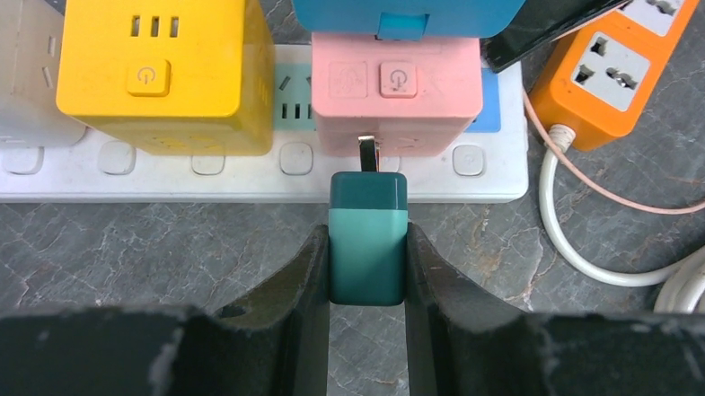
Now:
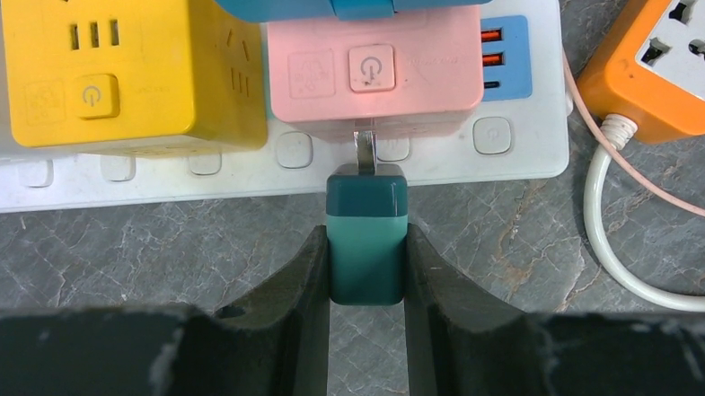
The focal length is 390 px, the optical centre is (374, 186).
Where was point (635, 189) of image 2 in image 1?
[576, 187]
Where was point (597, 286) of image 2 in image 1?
[555, 270]
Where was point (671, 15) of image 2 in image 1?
[592, 49]
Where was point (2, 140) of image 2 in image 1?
[18, 115]
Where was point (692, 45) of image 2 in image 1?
[608, 72]
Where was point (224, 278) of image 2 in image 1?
[213, 277]
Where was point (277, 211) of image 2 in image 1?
[270, 209]
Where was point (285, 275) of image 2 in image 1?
on the gripper
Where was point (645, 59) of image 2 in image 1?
[577, 80]
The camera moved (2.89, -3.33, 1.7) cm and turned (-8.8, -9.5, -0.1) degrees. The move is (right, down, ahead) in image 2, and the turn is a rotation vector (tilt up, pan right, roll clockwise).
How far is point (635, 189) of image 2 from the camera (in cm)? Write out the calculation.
Match in image 1: (576, 187)
Lens distortion: small
With the camera's turn undone = (576, 187) rotated by (8.8, 9.5, 0.1) degrees = (670, 124)
Parallax in y = 124 − 189 = -65 px
Pixels from centre = 124 − 186 = -62 px
Depth = (focal length × move down − pixels from centre × move ahead) ÷ parallax = (390 × (-3.33) − (-62) × 1.7) ÷ (-65) = (-1298.7 − (-105.4)) ÷ (-65) = -1193.3 ÷ (-65) = 18.4 cm
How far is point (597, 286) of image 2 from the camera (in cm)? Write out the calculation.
Match in image 1: (555, 270)
Lens distortion: small
With the camera's turn undone = (555, 270) rotated by (8.8, 9.5, 0.1) degrees = (636, 214)
Parallax in y = 214 − 286 = -72 px
Pixels from centre = 214 − 186 = 28 px
Depth = (focal length × move down − pixels from centre × move ahead) ÷ parallax = (390 × (-3.33) − 28 × 1.7) ÷ (-72) = (-1298.7 − 47.6) ÷ (-72) = -1346.3 ÷ (-72) = 18.7 cm
